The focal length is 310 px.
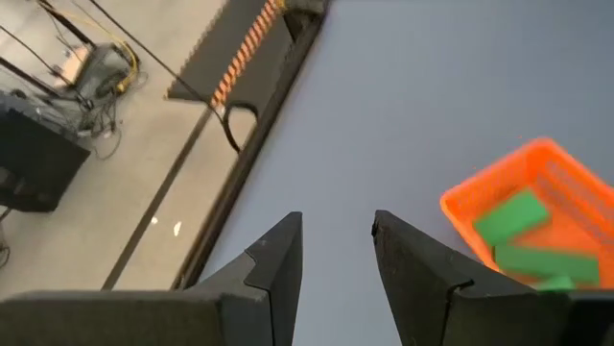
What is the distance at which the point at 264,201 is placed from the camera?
1.371 ft

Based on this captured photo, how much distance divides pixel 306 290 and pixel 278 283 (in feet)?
0.970

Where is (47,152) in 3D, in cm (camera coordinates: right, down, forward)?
(-159.3, -14.3, 186.8)

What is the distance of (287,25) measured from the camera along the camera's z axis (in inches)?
22.26

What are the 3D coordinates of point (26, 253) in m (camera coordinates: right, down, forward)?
(-1.670, 0.455, 1.813)

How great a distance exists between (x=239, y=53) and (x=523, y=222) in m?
1.902

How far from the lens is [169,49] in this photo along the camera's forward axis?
7.560ft

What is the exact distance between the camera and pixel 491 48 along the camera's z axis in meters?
0.405

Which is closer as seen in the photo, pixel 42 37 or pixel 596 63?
pixel 596 63

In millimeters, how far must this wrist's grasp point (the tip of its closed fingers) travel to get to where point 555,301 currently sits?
77

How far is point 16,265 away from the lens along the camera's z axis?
1.789 meters

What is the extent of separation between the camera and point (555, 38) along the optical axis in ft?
1.247

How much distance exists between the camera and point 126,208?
1.704 meters

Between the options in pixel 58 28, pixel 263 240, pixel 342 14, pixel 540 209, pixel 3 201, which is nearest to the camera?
pixel 263 240

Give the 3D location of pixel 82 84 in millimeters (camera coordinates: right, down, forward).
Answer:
(-1667, -672, 2253)

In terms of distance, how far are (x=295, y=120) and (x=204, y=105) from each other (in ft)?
5.181

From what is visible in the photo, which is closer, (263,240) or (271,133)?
(263,240)

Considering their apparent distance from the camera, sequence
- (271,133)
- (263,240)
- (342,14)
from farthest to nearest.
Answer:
(342,14) → (271,133) → (263,240)

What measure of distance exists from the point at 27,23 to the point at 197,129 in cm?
255.1

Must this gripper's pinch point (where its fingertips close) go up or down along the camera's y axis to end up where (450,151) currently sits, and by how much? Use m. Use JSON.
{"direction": "up", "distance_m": 0.048}

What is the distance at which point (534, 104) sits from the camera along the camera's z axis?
1.155 ft

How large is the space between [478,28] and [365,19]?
0.173m

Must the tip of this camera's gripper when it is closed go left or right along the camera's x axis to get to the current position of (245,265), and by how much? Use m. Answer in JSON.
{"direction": "left", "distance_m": 0.024}

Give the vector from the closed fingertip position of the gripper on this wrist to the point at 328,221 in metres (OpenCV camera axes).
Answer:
(0.013, 0.036, 0.264)

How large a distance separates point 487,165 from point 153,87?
230.3cm

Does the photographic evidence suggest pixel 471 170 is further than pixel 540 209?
Yes

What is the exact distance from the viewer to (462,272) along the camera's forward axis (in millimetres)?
63
